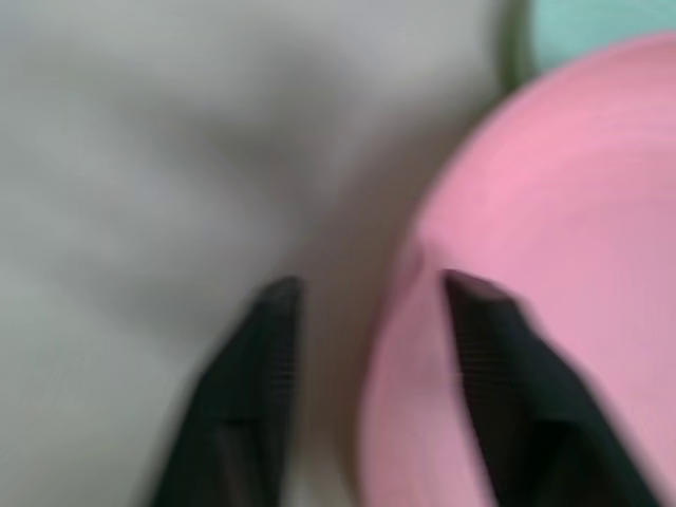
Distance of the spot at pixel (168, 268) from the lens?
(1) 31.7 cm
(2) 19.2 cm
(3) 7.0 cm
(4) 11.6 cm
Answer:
4
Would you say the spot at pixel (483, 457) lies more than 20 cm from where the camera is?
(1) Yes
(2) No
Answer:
2
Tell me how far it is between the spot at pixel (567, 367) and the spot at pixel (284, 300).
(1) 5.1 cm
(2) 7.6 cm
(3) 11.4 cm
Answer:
1
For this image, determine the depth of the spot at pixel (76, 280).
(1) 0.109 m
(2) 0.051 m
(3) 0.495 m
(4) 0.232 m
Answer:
1
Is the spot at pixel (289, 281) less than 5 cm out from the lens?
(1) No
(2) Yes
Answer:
1
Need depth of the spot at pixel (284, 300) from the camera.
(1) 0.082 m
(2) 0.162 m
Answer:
1
